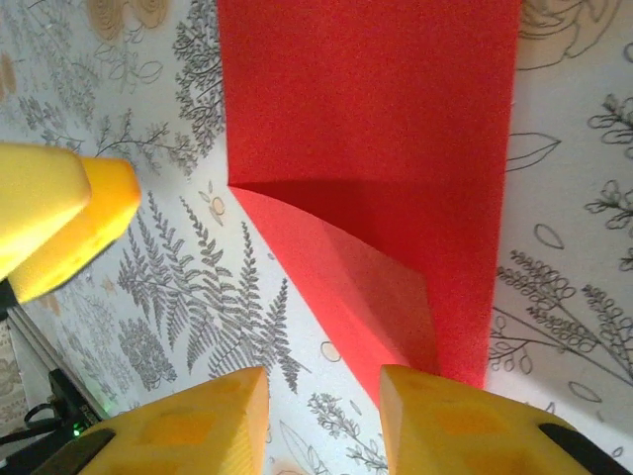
(1) what is distance of point (543,141) to the camera
1. 8.0 centimetres
2. 11.3 centimetres
Solution: 1
(2) What's the depth to point (159,358)?
1. 39.4 centimetres
2. 8.6 centimetres
3. 23.7 centimetres
4. 14.3 centimetres
Solution: 3
(3) Would you say point (167,283) lies more than 10 centimetres from where the camera is?
1. No
2. Yes
Solution: 2
(4) does point (151,449) sit closer to the lens than point (12,262) does
1. Yes
2. No
Solution: 1
